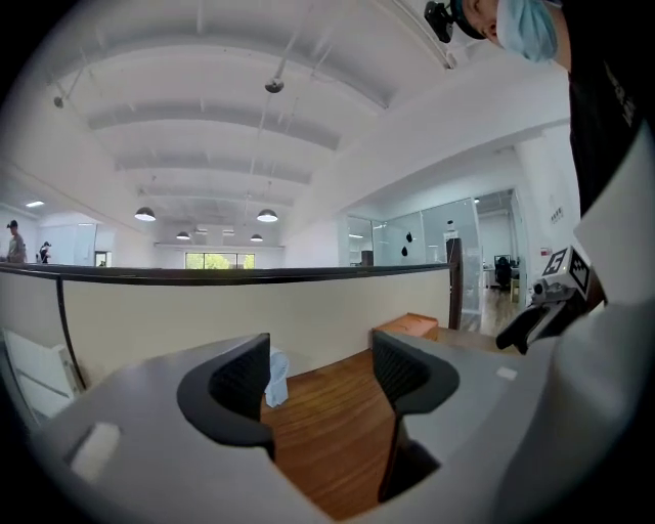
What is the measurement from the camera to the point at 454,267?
4.368 feet

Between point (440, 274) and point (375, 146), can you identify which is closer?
point (440, 274)

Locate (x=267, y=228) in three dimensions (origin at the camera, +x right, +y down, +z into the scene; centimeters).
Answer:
(-210.2, -112.7, 531.1)

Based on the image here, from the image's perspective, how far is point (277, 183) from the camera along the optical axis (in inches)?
153.22

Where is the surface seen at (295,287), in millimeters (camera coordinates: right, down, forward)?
(-76, 67, 373)

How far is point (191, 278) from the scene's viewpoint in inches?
10.11

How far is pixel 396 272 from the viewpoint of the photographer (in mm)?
592

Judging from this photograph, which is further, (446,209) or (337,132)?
(446,209)

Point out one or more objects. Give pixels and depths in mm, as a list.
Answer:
- fan [276,376]: 254 mm

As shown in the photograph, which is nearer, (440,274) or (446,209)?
(440,274)

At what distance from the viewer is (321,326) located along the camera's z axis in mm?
404

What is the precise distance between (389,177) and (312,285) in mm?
2270

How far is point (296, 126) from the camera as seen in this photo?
2.373 meters

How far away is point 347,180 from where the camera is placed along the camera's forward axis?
9.405 ft

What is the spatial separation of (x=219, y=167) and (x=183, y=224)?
260.0 centimetres

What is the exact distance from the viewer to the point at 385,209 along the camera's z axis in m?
4.255

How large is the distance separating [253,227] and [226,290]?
17.948 ft

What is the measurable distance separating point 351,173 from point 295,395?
322.3cm
